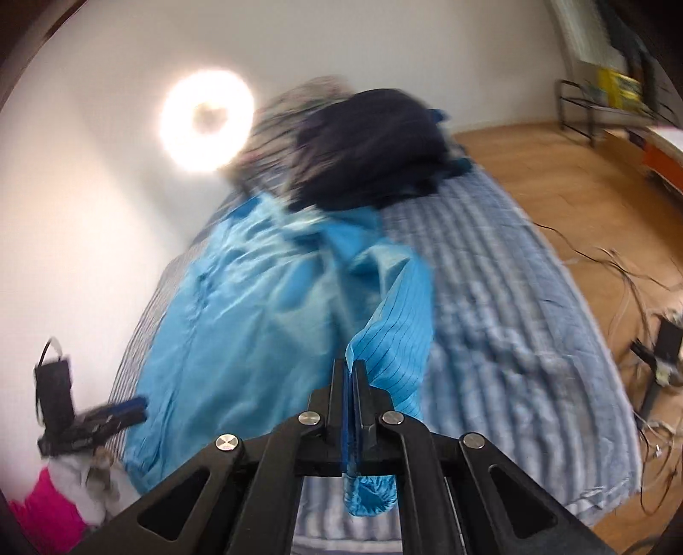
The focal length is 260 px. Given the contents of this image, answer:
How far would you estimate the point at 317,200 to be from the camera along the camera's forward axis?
1.300 ft

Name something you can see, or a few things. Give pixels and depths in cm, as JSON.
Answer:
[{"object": "grey-and-white striped cover", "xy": [512, 324], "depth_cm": 22.5}]

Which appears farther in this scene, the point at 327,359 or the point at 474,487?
the point at 327,359

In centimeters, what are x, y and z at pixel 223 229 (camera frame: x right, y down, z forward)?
(-35.6, -19.4, 72.1)

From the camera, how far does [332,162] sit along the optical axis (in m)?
0.379

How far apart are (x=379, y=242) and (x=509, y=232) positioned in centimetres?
19.5

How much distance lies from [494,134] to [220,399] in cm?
190.2

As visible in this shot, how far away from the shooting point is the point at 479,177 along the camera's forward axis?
0.420 metres

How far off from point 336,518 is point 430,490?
0.624ft

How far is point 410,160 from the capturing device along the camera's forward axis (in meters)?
0.350

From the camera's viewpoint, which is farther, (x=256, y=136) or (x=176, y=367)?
(x=256, y=136)

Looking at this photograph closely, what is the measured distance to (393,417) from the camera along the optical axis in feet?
0.266

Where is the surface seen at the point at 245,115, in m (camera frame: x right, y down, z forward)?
(-0.295, -0.543, 0.631)

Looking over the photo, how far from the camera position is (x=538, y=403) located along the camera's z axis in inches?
6.39

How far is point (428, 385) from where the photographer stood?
22.5cm

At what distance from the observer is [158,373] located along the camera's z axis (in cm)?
41.4

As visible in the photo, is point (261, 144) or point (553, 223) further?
point (261, 144)

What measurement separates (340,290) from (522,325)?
217mm
